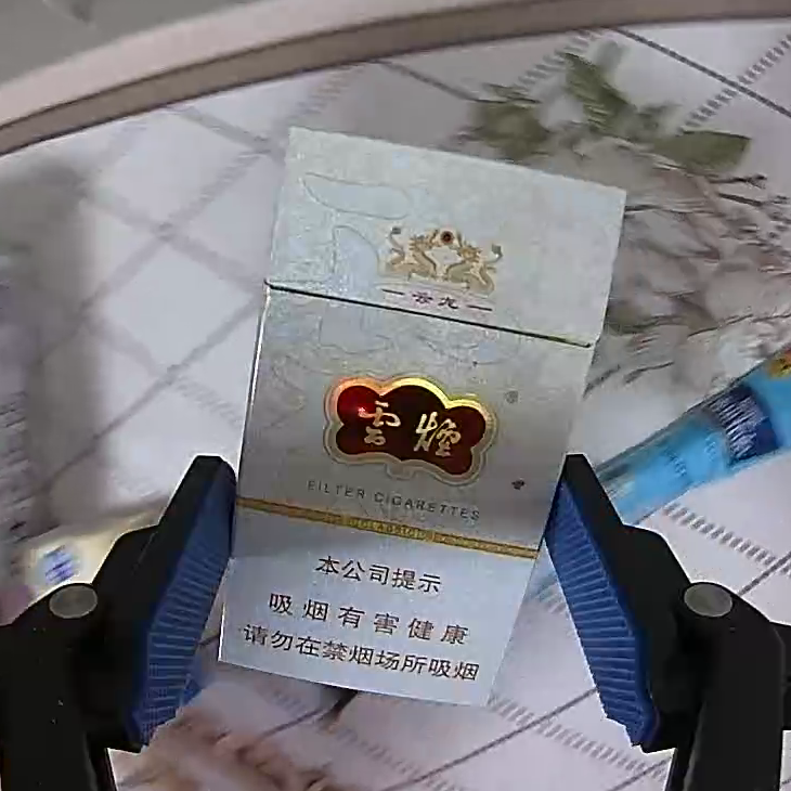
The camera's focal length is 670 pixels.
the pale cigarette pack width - 5.4 centimetres
